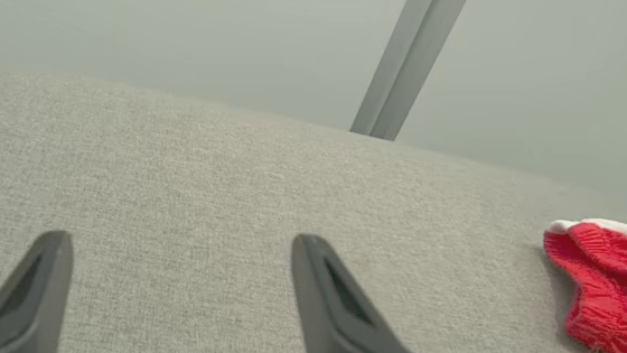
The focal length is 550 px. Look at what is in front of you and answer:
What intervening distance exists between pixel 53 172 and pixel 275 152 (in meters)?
0.17

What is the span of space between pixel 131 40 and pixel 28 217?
51.2cm

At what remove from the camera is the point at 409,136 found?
0.86 m

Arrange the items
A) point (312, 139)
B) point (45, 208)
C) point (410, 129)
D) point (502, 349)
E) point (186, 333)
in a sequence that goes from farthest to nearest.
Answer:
point (410, 129) → point (312, 139) → point (502, 349) → point (45, 208) → point (186, 333)

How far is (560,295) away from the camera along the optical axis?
0.35 m

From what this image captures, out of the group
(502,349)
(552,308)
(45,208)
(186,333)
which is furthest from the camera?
(552,308)

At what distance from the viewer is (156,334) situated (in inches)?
8.47

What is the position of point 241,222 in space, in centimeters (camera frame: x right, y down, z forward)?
(-3.8, 2.5, 30.2)

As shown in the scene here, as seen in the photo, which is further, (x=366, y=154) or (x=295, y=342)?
(x=366, y=154)

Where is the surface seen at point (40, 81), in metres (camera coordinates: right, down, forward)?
(-0.201, -0.075, 0.381)

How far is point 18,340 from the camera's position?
69 millimetres

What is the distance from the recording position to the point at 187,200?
0.30 meters

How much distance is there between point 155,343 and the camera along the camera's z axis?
21.1cm

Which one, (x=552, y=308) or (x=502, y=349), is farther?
(x=552, y=308)

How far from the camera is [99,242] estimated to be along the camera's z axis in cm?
24.7

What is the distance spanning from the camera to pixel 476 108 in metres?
0.85

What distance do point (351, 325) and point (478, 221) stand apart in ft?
1.10

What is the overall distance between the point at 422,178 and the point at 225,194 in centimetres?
17.8

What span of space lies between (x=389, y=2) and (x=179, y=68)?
0.28 metres

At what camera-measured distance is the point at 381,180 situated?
1.352 feet

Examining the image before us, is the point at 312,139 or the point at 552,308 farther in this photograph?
the point at 312,139

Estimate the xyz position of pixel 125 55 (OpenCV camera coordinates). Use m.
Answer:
(-0.246, -0.166, 0.710)

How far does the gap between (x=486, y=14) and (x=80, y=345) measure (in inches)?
28.11
